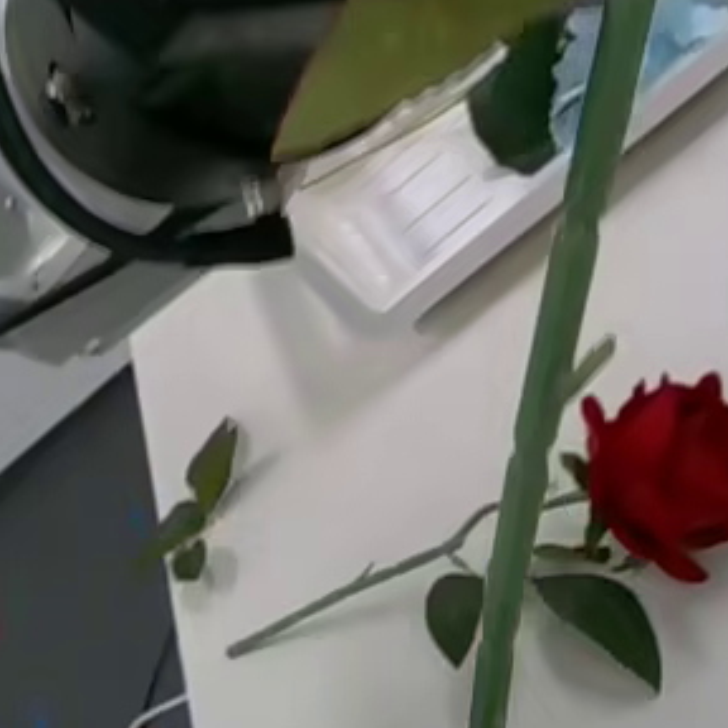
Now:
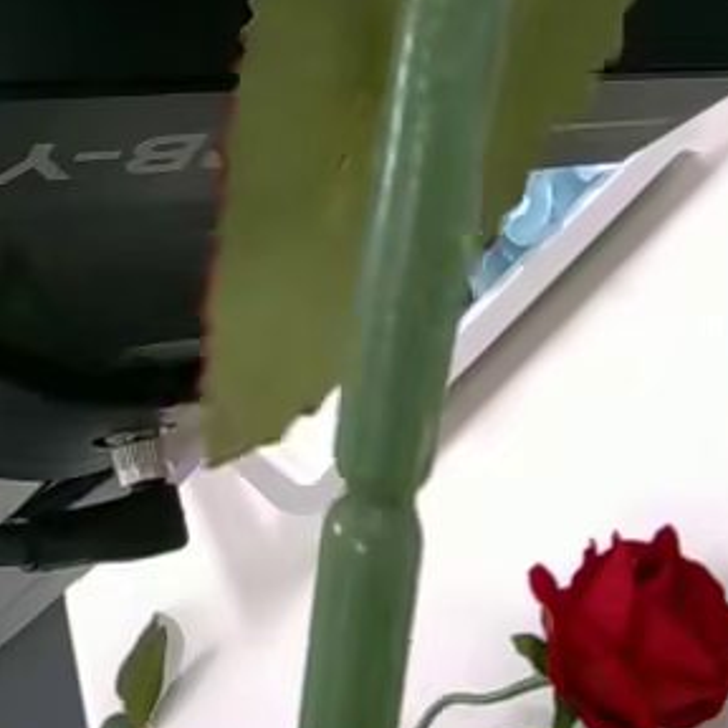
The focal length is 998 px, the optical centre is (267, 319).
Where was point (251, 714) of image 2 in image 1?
[310, 509]
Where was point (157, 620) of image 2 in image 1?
[227, 423]
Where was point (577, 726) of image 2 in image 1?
[606, 537]
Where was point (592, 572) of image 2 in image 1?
[639, 407]
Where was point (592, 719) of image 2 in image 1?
[621, 530]
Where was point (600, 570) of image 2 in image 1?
[646, 405]
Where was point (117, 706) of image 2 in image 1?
[187, 494]
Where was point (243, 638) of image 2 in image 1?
[308, 444]
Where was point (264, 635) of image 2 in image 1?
[326, 443]
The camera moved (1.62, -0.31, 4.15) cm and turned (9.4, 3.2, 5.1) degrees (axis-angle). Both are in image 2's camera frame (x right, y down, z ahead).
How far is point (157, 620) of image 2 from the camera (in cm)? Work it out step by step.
Match in image 1: (227, 423)
Lens distortion: small
With the camera's turn undone = (227, 423) rotated by (-9.4, -3.2, -5.1) degrees = (186, 599)
Parallax in x = 186 - 157 = 29 px
Pixels from centre = 186 - 267 = -81 px
Depth = (focal length · move right - pixels from centre · move ahead) / parallax = (998 · 1.62 - (-81) · 4.15) / 29 = (1616.76 - (-336.15)) / 29 = 1952.91 / 29 = 67.3 cm
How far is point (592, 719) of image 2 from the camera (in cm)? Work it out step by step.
Match in image 1: (621, 530)
Lens distortion: small
With the camera's turn undone = (621, 530) rotated by (-9.4, -3.2, -5.1) degrees = (599, 671)
Parallax in y = 671 - 719 = -48 px
Pixels from centre = 671 - 319 = 352 px
Depth = (focal length · move down - pixels from centre · move ahead) / parallax = (998 · (-0.31) - 352 · 4.15) / (-48) = (-309.38 - 1460.8) / (-48) = -1770.18 / (-48) = 36.9 cm
